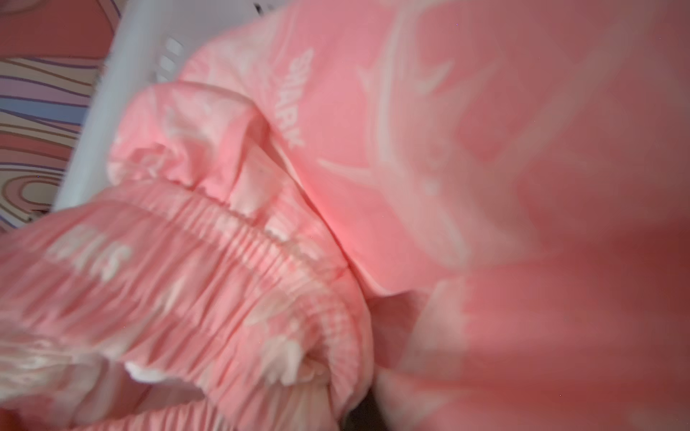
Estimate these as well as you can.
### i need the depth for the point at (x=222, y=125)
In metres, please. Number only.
0.064

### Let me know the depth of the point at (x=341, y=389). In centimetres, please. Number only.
6.5

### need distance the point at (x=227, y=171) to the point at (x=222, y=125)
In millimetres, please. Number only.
11

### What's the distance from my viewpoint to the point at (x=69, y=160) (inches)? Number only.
15.8

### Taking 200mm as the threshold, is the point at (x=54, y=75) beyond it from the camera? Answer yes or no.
yes

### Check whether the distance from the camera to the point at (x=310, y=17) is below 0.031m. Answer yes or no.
no

